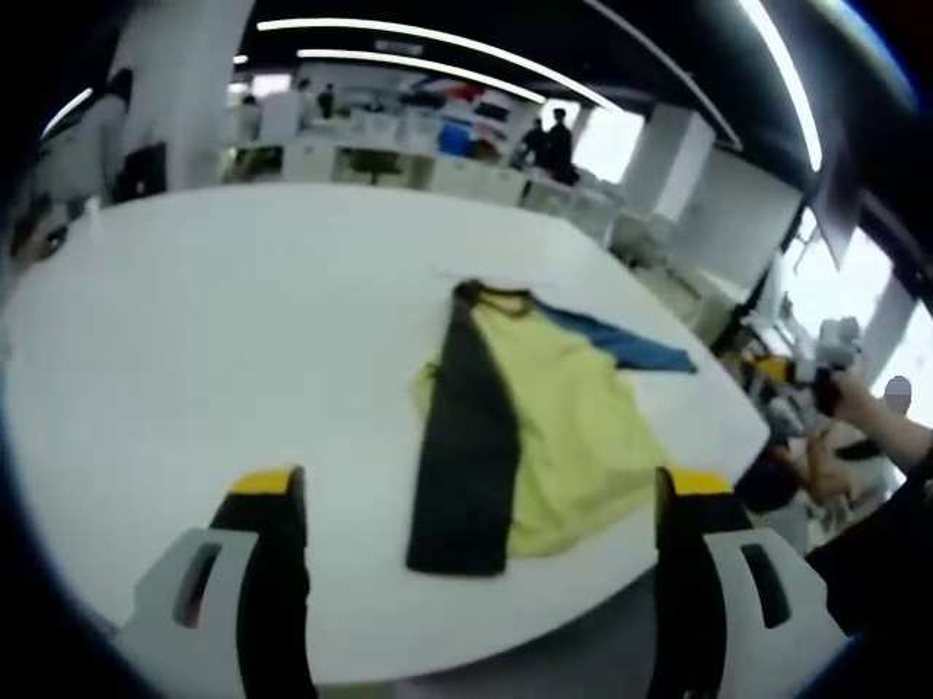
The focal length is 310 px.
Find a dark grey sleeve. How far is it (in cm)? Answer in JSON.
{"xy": [467, 437], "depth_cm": 31.6}
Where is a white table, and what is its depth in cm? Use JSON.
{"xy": [219, 337], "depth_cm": 31.1}
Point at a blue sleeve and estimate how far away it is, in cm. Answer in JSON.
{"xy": [634, 347], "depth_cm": 58.5}
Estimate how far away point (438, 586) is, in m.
0.200
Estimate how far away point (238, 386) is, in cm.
27.6
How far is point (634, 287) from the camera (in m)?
0.896
